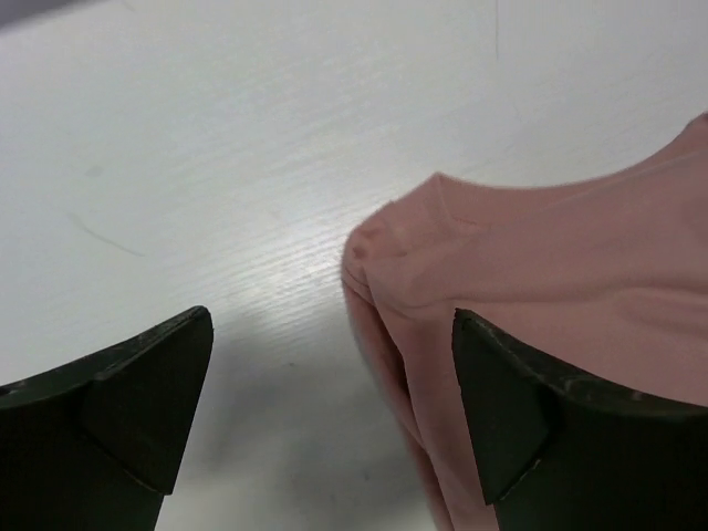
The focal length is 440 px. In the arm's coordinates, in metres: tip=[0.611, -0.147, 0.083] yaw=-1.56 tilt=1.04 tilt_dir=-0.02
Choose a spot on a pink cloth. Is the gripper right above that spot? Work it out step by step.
Pink cloth: at (589, 270)
Where the gripper would land: (330, 323)
Gap right in the image ≈ 0.111 m
Gap up in the image ≈ 0.022 m
Image right, in the arm's axes = (cos(yaw), sin(yaw)) = (cos(-1.56), sin(-1.56)) = (0.011, -1.000)
Image up, in the arm's axes = (-sin(yaw), cos(yaw)) = (1.000, 0.011)
Move = gap right · image right + gap up · image up = 0.111 · (0.011, -1.000) + 0.022 · (1.000, 0.011) = (0.023, -0.111) m
Goal = tip + move = (0.611, -0.147) + (0.023, -0.111) = (0.634, -0.258) m
Length of the move = √(0.023² + (-0.111)²) = 0.113 m
Lined up (within 0.02 m)? 0.113 ≥ 0.02, so no
